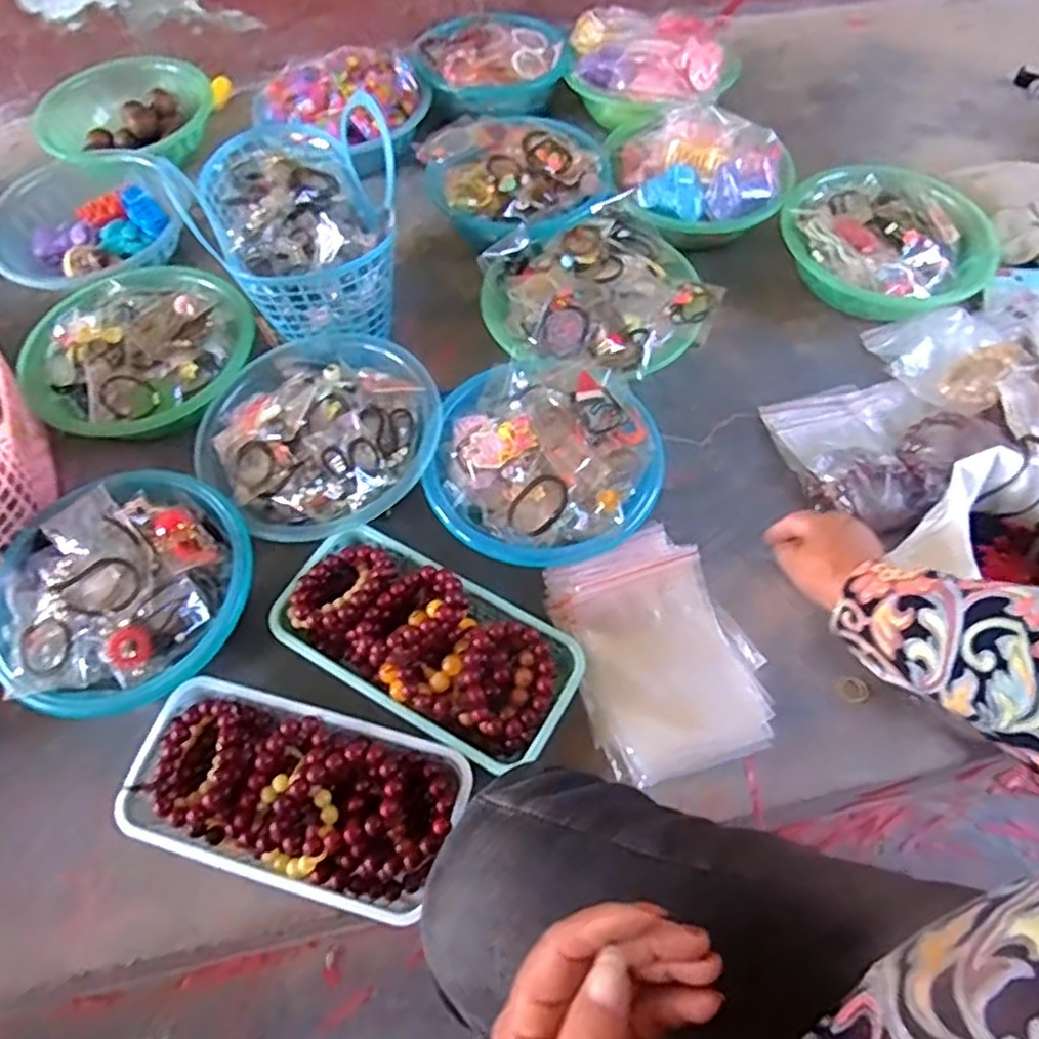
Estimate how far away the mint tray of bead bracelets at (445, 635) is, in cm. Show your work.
Edges: (301, 568), (558, 724)
Physical span ≈ 26.0 cm
Apparent span = √((558 − 301)² + (724 − 568)²) = 301 px
Focal length ≈ 720 px
Distance from the camera = focal length × physical span / apparent span = 720 × 26.0 / 301 = 62.2 cm
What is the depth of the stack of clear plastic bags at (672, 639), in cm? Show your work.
Edges: (633, 535), (717, 765)
Physical span ≈ 21.8 cm
Apparent span = √((717 − 633)² + (765 − 535)²) = 245 px
Distance from the camera = focal length × physical span / apparent span = 720 × 21.8 / 245 = 64.1 cm
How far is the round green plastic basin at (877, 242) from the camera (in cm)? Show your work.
Edges: (784, 242), (1000, 242)
Physical span ≈ 26.0 cm
Apparent span = 1000 − 784 = 216 px
Distance from the camera = focal length × physical span / apparent span = 720 × 26.0 / 216 = 86.7 cm
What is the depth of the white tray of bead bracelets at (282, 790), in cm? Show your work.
Edges: (142, 742), (442, 843)
Physical span ≈ 24.7 cm
Apparent span = √((442 − 142)² + (843 − 742)²) = 317 px
Distance from the camera = focal length × physical span / apparent span = 720 × 24.7 / 317 = 56.1 cm
